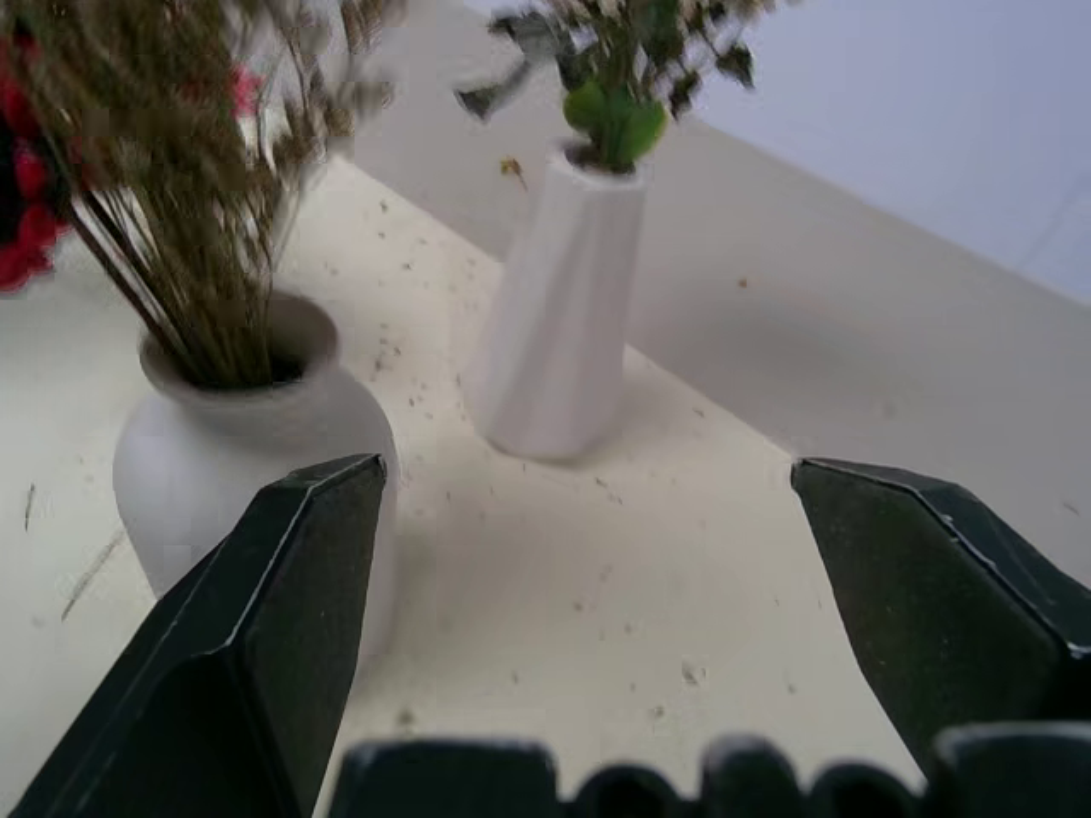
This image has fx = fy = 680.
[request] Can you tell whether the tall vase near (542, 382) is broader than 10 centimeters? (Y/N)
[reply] N.
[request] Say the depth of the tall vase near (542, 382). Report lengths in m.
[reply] 0.302
